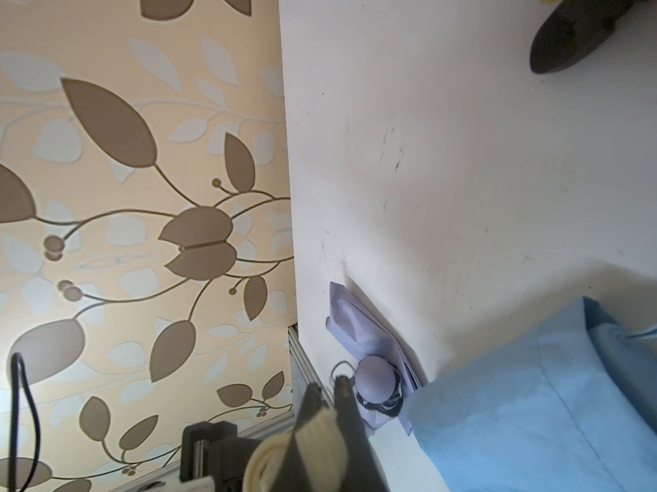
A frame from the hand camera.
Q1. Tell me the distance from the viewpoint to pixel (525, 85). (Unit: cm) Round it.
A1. Roughly 15 cm.

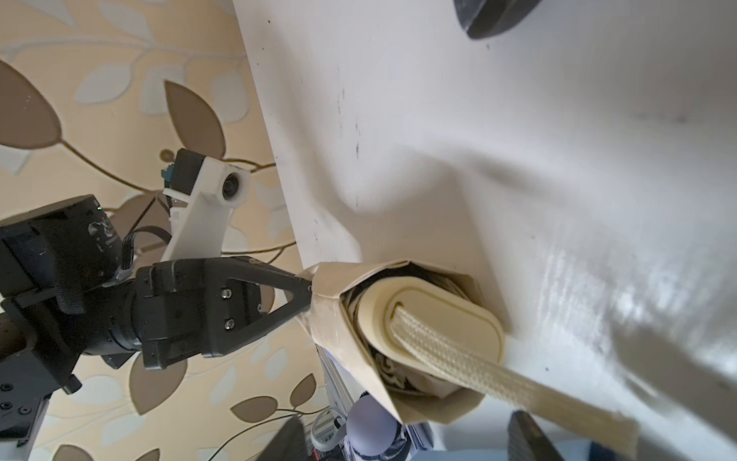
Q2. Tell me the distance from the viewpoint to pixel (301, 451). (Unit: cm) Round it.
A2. Roughly 10 cm.

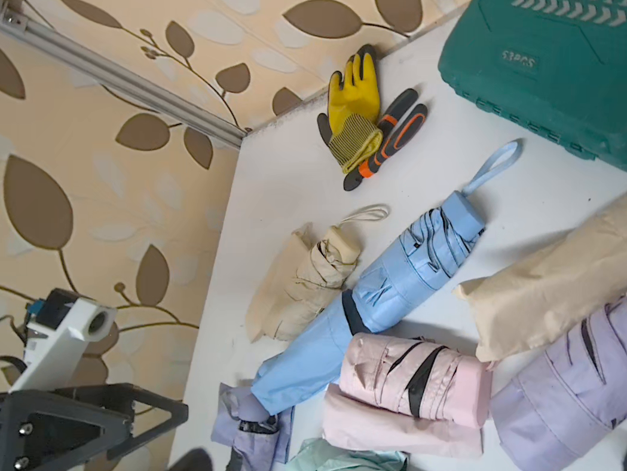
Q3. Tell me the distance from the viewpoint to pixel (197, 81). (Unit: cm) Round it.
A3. Roughly 85 cm.

